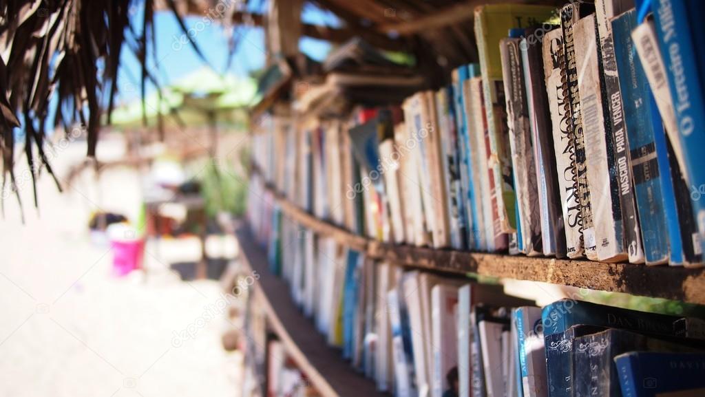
The white book @ <598, 147> from the blue book @ <644, 145>, distance?
1: 37 mm
2: 54 mm

2

Estimate the real-world distance between point <516, 20> and point <654, 285>.
1: 357 mm
2: 555 mm

1

Is point <516, 20> or is point <654, 285> the farther one from the camera?
1: point <654, 285>
2: point <516, 20>

2

